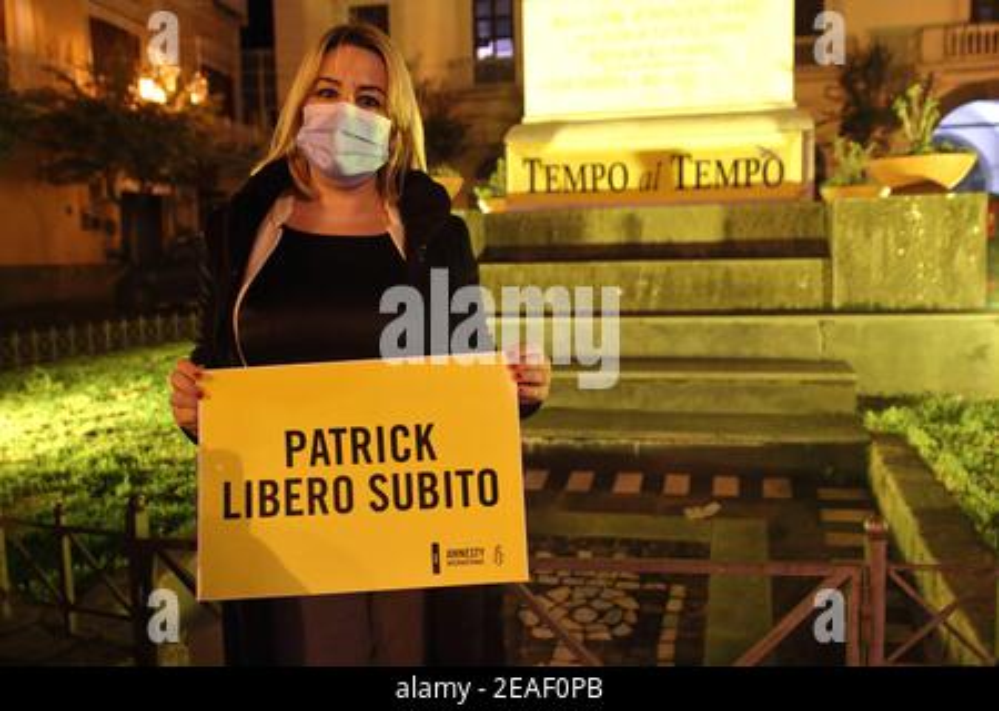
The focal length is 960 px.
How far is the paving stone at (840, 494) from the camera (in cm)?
574.6
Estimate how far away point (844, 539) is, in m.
4.902
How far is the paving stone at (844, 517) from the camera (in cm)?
533.8
